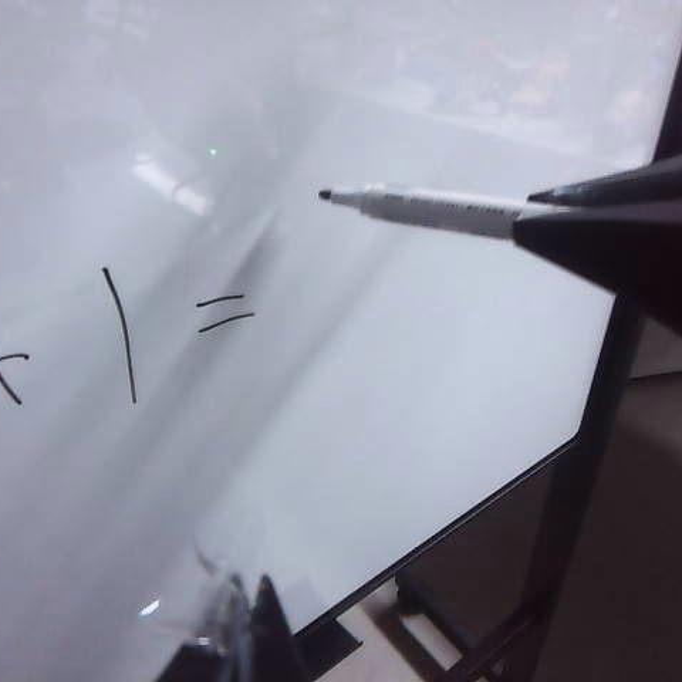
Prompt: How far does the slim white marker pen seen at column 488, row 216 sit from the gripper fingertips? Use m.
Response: 0.187

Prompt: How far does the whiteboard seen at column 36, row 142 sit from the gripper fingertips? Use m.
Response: 0.191

